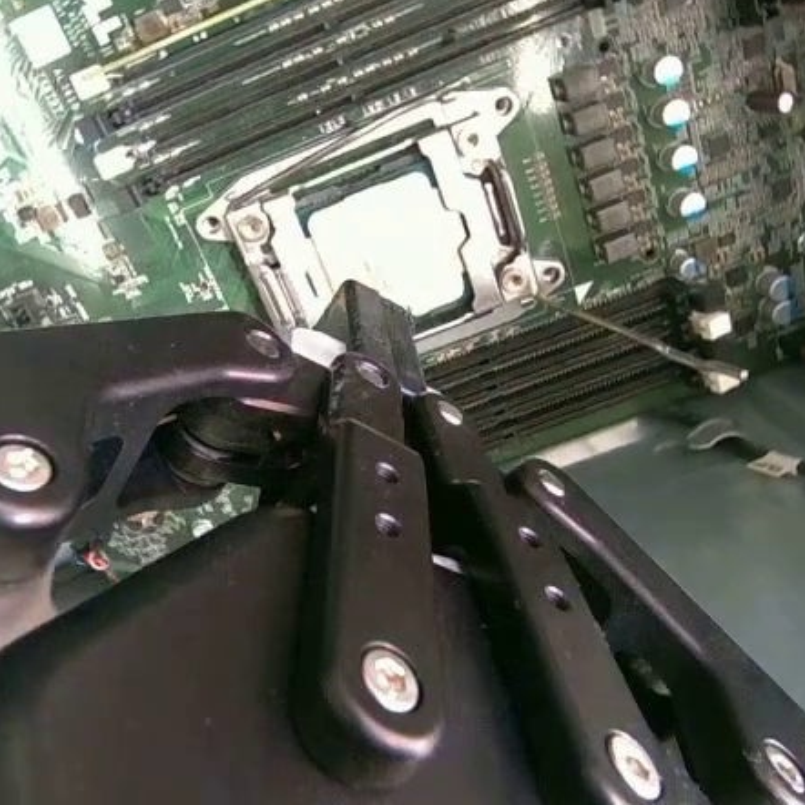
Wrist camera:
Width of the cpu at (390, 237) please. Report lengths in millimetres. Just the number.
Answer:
43
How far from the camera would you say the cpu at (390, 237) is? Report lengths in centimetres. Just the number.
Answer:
22.1
